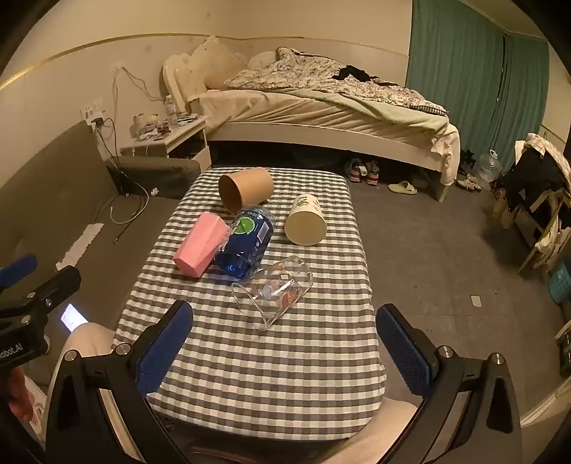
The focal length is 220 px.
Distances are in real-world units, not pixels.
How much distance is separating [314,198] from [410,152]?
1.243m

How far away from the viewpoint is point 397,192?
1461 mm

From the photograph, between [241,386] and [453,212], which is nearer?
[241,386]

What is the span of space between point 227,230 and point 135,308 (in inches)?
8.35

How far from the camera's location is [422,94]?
1.979 m

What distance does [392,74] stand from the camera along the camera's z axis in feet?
6.259

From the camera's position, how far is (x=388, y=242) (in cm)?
111.0

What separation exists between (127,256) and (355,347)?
735mm

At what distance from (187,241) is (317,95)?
1.290 m

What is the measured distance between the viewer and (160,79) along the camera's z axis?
3.477 ft

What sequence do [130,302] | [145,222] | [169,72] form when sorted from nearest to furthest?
[130,302]
[145,222]
[169,72]

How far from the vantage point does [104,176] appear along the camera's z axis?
2.523 feet

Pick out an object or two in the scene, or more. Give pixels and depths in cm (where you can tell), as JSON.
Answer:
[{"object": "white cup", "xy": [307, 221], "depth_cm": 36.2}, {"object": "blue cup", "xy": [250, 243], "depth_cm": 31.7}, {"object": "brown cup", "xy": [246, 189], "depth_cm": 40.0}, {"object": "pink cup", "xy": [200, 250], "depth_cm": 32.0}, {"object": "clear cup", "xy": [275, 291]}, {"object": "checked table", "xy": [250, 375], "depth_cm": 23.8}]

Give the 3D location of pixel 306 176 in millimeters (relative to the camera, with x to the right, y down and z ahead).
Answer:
(56, -163, 558)

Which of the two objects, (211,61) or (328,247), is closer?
(328,247)

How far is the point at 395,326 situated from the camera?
0.277ft

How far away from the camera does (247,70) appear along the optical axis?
1371mm

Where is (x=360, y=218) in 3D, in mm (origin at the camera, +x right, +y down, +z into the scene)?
(445, -124, 1246)
